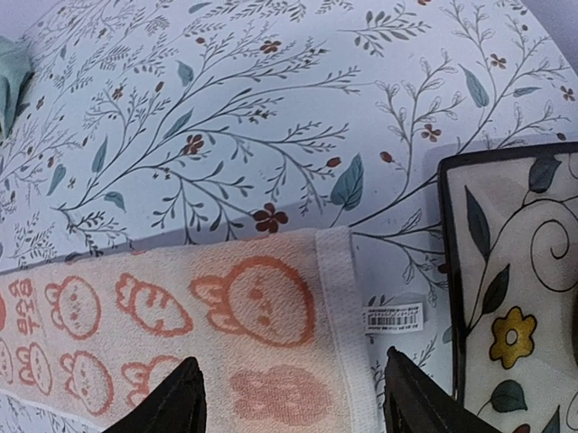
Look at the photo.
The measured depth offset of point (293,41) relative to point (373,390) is 2.1 inches.
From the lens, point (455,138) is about 6.4 inches away.
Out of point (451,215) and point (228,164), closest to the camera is point (451,215).
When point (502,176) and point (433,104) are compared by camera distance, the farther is point (433,104).
